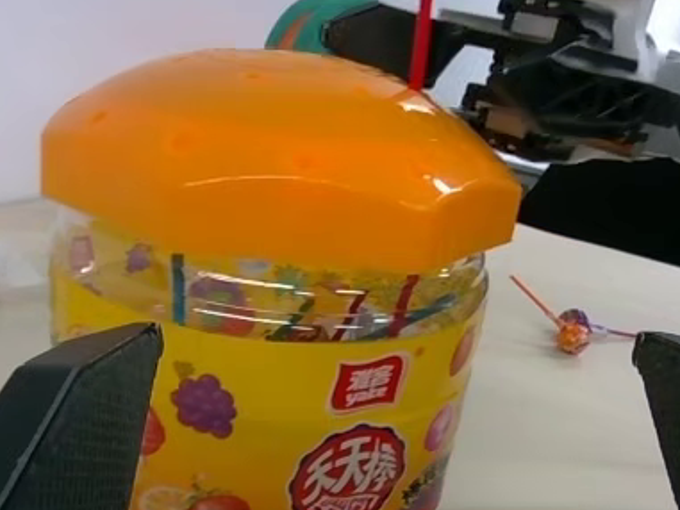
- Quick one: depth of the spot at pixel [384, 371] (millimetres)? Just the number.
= 170
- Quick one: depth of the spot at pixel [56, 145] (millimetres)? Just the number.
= 171
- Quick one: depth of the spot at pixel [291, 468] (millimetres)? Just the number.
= 170
